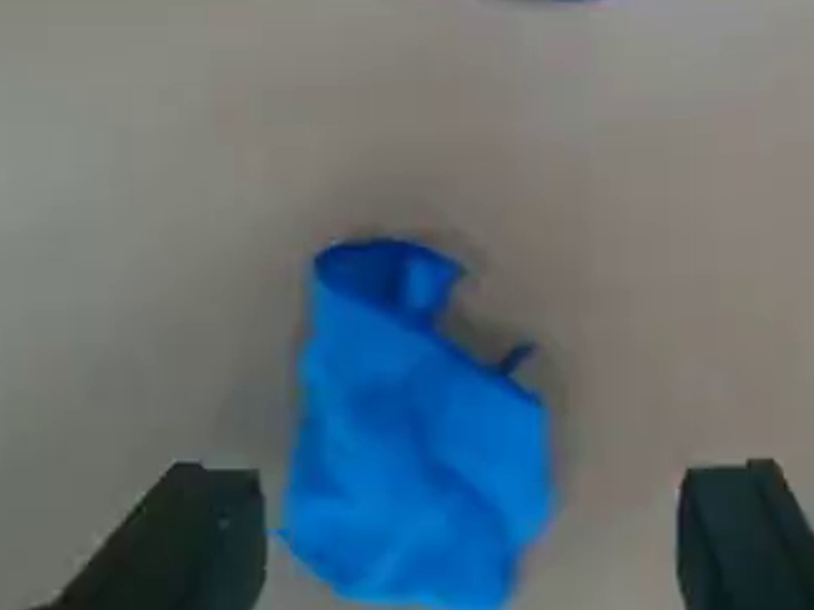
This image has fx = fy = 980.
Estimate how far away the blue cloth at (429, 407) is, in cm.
51.3
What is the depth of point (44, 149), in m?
0.476
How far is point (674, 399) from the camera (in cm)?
52.3
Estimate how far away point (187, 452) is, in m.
0.514
